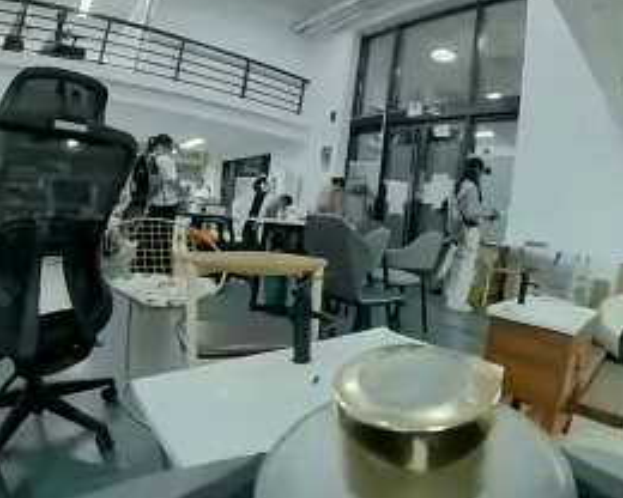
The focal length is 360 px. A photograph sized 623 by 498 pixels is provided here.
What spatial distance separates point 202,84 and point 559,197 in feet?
18.036

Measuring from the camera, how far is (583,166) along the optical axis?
3163mm

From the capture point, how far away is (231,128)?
638.5 cm

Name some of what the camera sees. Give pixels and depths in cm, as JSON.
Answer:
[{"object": "gold cap", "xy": [418, 424], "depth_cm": 4.8}]

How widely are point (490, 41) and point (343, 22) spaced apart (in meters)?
2.805

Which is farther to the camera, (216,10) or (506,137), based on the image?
(216,10)

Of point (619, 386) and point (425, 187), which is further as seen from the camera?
point (425, 187)

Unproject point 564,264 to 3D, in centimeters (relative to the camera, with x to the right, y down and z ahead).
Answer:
(245.7, 12.0, 297.7)

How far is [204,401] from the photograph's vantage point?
62.0cm

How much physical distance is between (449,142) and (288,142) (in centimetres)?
336.4

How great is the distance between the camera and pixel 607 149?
295.4cm

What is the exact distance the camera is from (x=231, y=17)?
589.1cm

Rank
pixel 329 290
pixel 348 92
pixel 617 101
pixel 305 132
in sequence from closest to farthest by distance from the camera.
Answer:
pixel 329 290
pixel 617 101
pixel 348 92
pixel 305 132

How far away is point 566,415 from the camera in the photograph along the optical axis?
1394 millimetres

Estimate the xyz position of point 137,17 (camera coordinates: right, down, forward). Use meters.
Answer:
(-2.823, -3.515, 5.185)

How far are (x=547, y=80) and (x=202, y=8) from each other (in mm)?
5357

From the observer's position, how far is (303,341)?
2.648 ft

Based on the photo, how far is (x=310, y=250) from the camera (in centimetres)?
186.9
